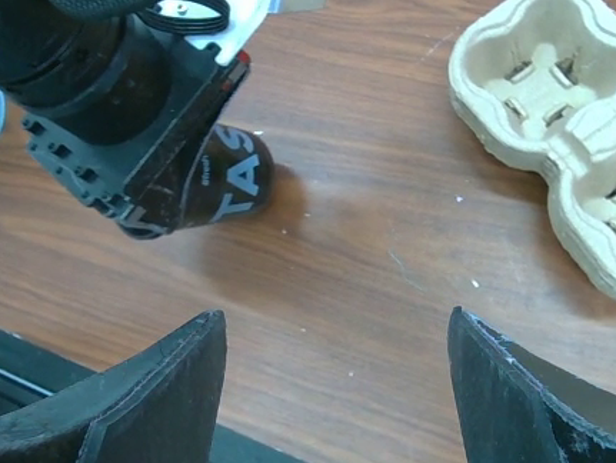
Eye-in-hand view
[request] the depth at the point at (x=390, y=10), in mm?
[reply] 469 mm
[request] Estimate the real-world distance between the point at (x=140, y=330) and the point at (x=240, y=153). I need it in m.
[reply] 0.177 m
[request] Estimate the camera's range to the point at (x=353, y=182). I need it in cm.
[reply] 44.2 cm
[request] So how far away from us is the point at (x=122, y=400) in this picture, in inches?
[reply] 3.5 in
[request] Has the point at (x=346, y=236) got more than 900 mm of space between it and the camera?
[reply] no
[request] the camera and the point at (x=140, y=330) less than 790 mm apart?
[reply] yes
